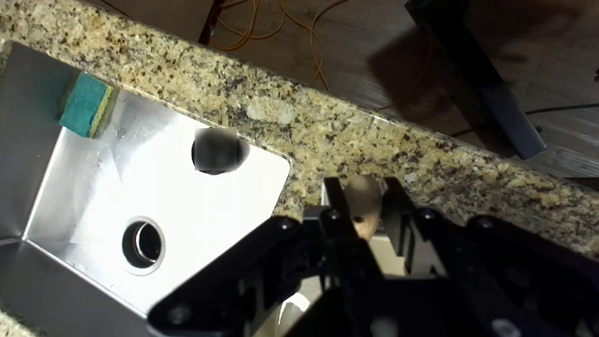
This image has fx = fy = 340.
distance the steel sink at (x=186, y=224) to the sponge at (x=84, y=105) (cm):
30.7
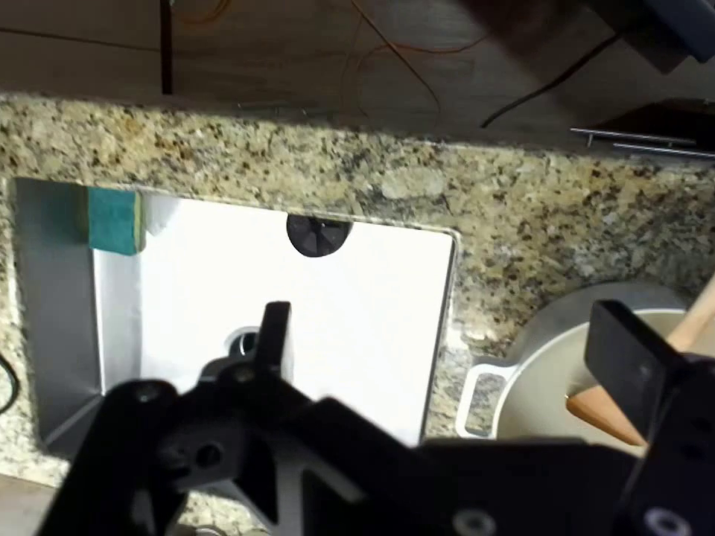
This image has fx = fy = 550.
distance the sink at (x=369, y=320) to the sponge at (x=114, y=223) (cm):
38.4
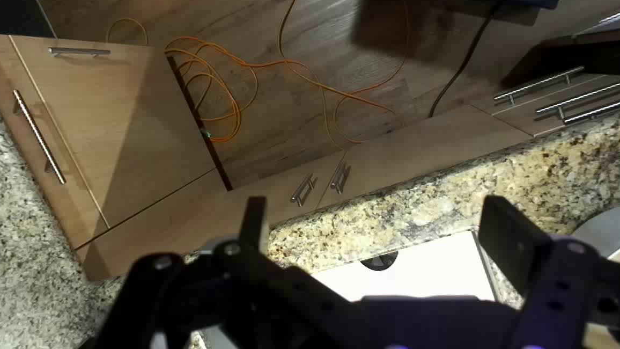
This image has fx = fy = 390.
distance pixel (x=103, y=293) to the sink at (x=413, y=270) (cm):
60.4
